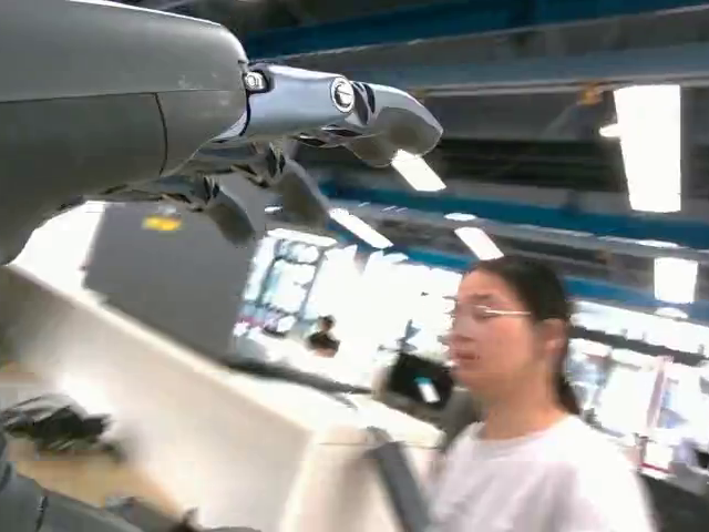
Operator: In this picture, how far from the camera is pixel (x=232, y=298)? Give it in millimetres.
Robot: 463 millimetres
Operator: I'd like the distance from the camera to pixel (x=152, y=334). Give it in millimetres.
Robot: 498 millimetres
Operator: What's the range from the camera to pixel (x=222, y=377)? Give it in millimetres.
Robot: 425 millimetres
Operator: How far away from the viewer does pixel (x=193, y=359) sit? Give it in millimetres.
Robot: 446 millimetres
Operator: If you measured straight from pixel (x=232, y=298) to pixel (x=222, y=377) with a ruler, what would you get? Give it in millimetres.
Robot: 79 millimetres
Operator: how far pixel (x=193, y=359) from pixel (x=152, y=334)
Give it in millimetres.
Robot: 84 millimetres
